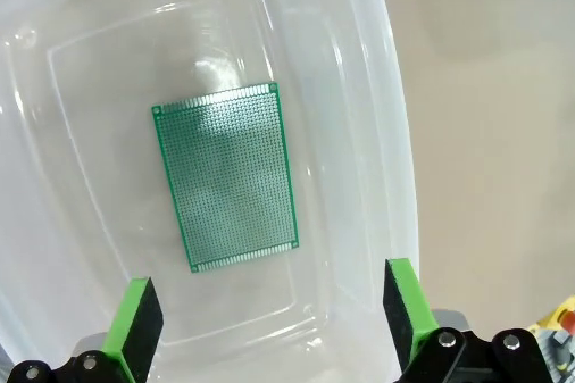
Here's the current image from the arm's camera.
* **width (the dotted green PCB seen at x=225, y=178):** 0.081m
